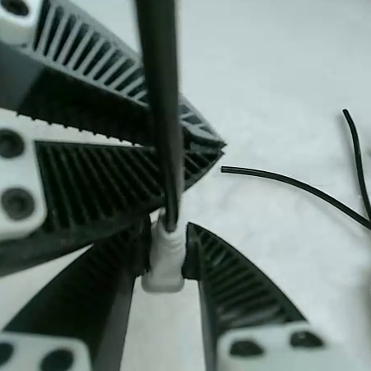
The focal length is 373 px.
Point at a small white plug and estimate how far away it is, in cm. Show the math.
Location: (161, 266)
Opposite edges: (149, 253), (184, 255)
Size in pixels = sqrt((184 - 149)**2 + (255 - 253)**2) = 35 px
True size ~ 1.2 cm
Depth = focal length * true size / size in pixels = 373 * 1.2 / 35 = 12.8 cm
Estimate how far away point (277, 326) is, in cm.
8.0
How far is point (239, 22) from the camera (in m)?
0.39
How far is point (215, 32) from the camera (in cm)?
38.1
